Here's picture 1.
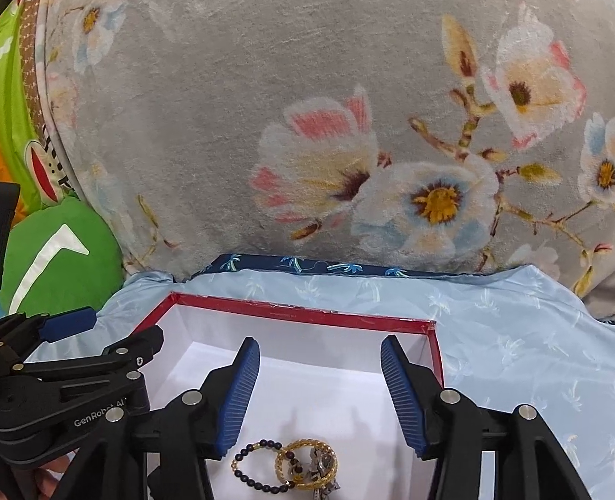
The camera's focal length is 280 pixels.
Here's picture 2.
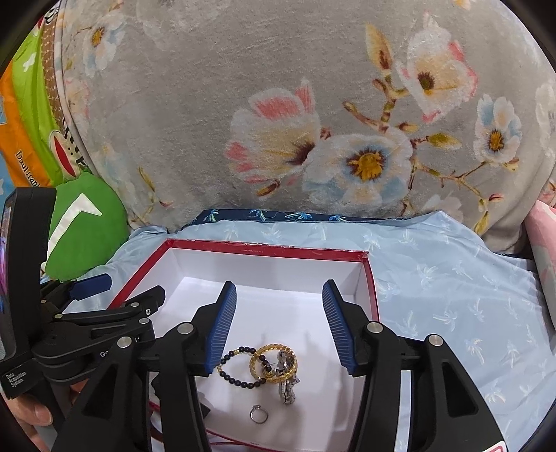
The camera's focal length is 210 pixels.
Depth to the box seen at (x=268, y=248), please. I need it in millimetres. 305mm
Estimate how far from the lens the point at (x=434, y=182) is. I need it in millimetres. 345mm
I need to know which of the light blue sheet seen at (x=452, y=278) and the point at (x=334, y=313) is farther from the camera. the light blue sheet seen at (x=452, y=278)
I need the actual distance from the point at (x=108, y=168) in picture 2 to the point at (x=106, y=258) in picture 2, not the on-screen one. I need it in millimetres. 249mm
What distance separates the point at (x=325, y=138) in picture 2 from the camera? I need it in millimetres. 335mm
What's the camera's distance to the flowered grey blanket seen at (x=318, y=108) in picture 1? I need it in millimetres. 299mm
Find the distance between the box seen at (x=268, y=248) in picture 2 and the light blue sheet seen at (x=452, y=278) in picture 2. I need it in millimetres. 337mm
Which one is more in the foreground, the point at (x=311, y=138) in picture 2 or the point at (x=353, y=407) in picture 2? the point at (x=353, y=407) in picture 2
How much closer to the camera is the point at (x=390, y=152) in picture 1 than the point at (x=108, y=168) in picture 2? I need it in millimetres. 104mm
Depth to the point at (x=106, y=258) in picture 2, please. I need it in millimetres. 462mm
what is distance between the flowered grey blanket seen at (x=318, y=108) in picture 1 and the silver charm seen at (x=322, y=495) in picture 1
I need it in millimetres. 402mm
